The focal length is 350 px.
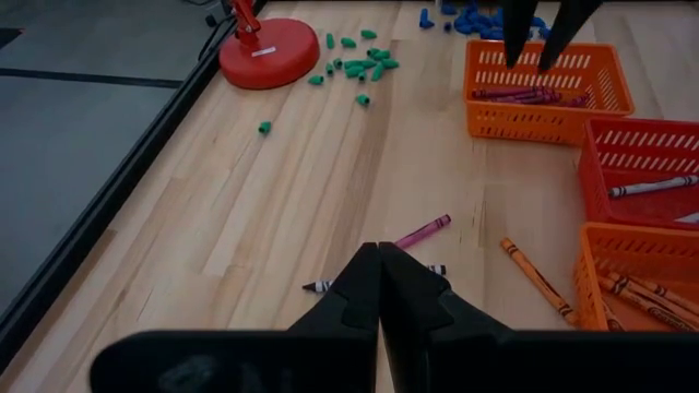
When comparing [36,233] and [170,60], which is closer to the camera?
[36,233]

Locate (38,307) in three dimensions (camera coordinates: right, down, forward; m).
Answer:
(-0.289, 0.099, 0.323)

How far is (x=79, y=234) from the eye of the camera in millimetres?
355

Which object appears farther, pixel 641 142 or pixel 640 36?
pixel 640 36

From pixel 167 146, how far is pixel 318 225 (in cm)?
23.9

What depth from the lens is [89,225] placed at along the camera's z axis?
0.362 metres

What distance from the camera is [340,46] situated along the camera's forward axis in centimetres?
53.3

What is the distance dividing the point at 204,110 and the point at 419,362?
0.489 m

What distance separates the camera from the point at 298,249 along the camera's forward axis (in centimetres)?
33.9

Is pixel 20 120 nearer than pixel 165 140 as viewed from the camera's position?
No

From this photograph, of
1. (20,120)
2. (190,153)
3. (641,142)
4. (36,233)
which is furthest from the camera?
(20,120)

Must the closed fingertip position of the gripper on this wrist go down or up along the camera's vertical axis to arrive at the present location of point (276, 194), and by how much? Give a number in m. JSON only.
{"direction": "up", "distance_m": 0.024}

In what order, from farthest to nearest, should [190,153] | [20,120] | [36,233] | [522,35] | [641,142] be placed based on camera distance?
[20,120] → [36,233] → [190,153] → [641,142] → [522,35]

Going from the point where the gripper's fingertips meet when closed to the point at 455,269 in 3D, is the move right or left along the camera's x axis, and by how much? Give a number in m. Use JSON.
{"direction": "right", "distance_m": 0.081}

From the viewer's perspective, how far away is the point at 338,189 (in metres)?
0.376

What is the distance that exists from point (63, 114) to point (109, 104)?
10.24 inches

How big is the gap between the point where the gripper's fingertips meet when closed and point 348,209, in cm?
25.1

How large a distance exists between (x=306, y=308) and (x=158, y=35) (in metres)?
2.765

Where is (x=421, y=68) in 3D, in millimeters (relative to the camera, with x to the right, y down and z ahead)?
(94, -179, 480)

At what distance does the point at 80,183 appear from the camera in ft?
5.406

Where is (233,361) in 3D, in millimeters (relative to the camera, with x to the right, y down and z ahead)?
(-11, 16, 34)

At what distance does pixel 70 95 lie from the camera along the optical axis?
2097mm

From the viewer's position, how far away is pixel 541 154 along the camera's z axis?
1.221ft

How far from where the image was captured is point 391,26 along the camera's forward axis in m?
0.550

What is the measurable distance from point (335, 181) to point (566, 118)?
0.779ft

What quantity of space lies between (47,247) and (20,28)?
7.558 ft

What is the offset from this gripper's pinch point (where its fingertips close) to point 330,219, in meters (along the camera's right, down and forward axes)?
(-0.032, 0.001, 0.246)
